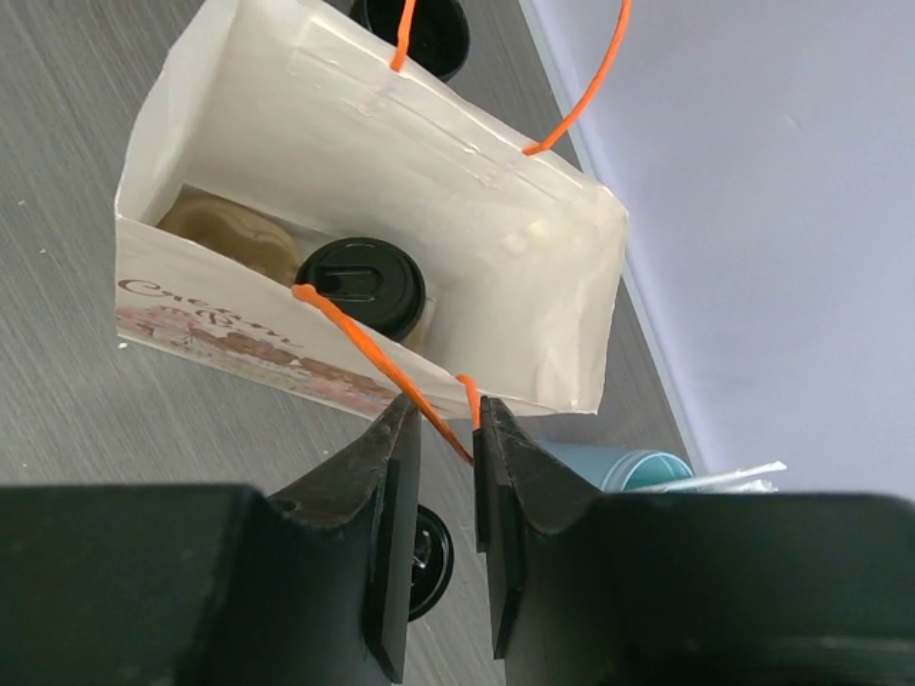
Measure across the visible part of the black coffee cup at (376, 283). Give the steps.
Real span ~ 8.0 cm
Opposite edges: (322, 249), (421, 312)
Span in pixels = sqrt((421 - 322)**2 + (312 - 249)**2) = 117 px
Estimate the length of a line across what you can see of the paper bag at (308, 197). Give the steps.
Real span ~ 22.2 cm
Opposite edges: (131, 139), (613, 298)
Span in pixels = sqrt((613 - 131)**2 + (298 - 139)**2) = 508 px
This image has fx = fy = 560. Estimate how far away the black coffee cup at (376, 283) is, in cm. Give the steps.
Depth = focal length * real span / span in pixels = 560 * 8.0 / 117 = 38.3 cm
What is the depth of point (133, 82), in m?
0.422
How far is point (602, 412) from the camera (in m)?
0.641
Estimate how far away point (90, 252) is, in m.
0.397
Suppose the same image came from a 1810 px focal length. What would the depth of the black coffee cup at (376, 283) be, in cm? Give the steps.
Depth = focal length * real span / span in pixels = 1810 * 8.0 / 117 = 123.8 cm
